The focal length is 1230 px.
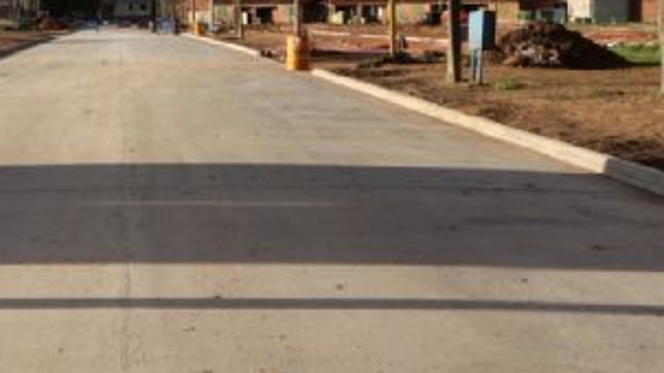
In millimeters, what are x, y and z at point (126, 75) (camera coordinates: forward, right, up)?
(29629, -5022, 2704)

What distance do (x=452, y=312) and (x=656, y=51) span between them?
33.0m

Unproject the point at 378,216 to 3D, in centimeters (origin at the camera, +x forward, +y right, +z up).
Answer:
(950, 34, -22)

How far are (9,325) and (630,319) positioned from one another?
3204 mm

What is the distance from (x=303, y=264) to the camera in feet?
25.3

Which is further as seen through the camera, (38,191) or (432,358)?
(38,191)

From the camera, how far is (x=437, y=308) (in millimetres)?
6702

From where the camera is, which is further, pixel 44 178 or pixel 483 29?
pixel 483 29

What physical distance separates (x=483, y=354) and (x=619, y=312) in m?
1.22

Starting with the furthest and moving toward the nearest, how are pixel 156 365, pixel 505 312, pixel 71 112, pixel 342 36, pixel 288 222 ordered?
pixel 342 36, pixel 71 112, pixel 288 222, pixel 505 312, pixel 156 365

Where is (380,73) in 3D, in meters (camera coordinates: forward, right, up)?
(29.84, 1.14, 2.72)

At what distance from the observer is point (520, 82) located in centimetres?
2491

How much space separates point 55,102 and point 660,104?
32.5 feet

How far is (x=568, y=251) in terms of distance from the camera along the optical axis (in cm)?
843

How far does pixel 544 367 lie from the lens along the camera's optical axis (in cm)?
571

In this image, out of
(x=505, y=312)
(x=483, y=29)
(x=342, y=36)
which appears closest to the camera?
(x=505, y=312)

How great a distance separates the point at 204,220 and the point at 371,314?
2862 millimetres

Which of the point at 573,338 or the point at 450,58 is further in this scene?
the point at 450,58

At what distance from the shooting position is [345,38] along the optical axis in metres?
64.1

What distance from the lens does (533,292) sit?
7.16 m

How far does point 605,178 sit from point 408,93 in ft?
36.7

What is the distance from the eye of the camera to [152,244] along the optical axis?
8.21m

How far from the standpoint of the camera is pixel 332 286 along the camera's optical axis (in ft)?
23.4
